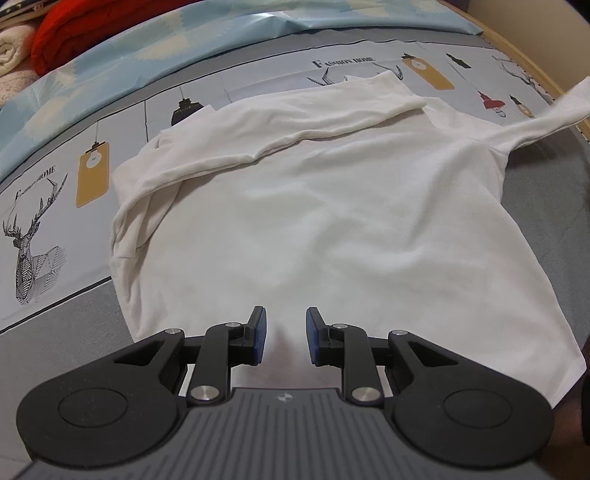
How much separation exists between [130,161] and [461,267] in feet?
1.382

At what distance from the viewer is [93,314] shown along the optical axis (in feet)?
0.813

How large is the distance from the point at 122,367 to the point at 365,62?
0.564m

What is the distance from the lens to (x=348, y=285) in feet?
0.816

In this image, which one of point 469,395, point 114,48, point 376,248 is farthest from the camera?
point 114,48

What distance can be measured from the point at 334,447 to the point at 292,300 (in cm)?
20.3

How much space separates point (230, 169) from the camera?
0.309 metres

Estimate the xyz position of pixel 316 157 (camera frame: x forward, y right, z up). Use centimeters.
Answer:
(31.6, 3.5, 10.9)

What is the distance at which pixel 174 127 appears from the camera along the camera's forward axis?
0.335 meters

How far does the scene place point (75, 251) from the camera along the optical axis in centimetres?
27.9

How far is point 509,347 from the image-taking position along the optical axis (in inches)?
8.47

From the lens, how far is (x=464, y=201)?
11.36 inches

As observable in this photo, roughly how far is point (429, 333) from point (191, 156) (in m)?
0.318

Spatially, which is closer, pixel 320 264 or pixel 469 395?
pixel 469 395

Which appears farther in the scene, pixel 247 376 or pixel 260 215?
pixel 260 215

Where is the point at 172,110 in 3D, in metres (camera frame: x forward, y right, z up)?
(0.376, -0.185, 0.221)

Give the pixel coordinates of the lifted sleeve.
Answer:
[546,115]

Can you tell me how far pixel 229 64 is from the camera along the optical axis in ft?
1.412
